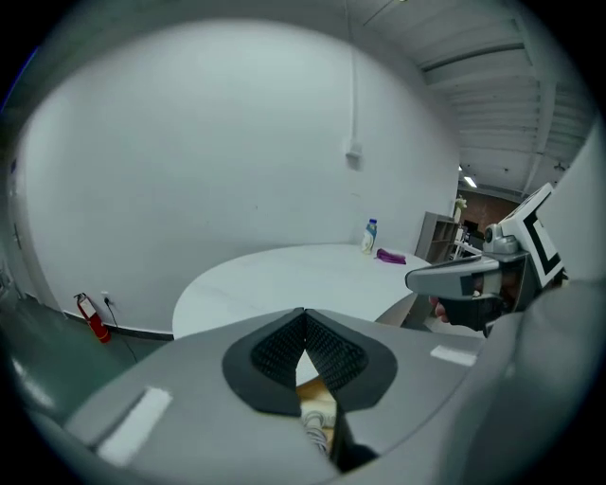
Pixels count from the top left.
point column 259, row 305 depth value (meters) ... 0.375
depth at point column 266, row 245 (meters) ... 0.769
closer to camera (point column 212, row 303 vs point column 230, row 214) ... point column 212, row 303
